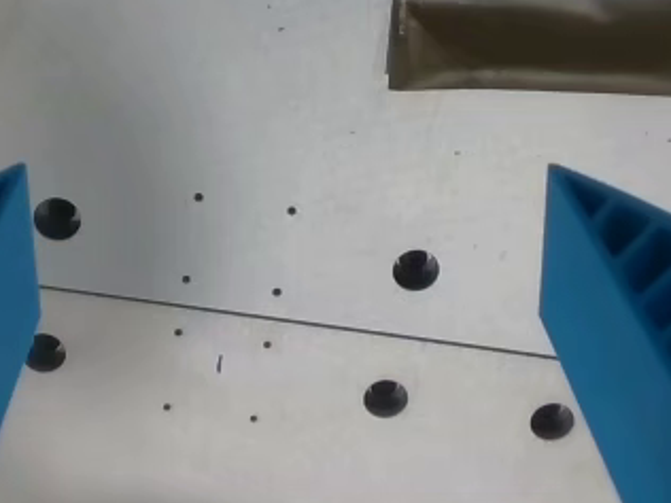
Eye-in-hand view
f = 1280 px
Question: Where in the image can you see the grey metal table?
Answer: [247, 81]

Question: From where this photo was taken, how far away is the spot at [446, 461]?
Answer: 54.4cm

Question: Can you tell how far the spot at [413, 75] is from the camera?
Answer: 45.9cm

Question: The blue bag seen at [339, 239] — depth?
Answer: This photo doesn't show any blue bag.

